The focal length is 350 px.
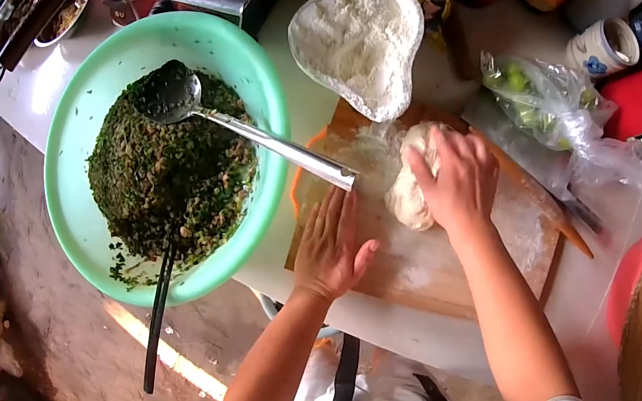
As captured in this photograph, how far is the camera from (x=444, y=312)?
0.475 m

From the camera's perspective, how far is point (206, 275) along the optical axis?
15.50 inches

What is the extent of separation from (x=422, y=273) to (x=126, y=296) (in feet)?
1.322

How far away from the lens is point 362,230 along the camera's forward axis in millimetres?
470

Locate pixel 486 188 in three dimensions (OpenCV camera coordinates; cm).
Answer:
(18.9, -1.5, 37.3)

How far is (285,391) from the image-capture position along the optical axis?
1.089 ft

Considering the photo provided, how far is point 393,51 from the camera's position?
0.436m

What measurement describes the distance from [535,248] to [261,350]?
42.0cm

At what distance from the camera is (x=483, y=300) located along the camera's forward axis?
1.072ft

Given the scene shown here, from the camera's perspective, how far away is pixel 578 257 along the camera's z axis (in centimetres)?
48.4

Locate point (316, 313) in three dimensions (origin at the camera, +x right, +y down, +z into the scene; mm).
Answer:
(-8, 136, 414)

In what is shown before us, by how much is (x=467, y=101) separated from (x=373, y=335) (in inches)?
14.99

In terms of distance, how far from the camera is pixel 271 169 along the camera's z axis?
0.395 m

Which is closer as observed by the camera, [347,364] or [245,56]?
[245,56]

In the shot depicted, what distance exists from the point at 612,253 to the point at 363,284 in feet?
1.552

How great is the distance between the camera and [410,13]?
42.3 cm

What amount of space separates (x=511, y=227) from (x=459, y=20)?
0.343 m

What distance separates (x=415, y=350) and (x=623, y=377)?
347 mm

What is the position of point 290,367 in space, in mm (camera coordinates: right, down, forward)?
(-38, 176, 346)
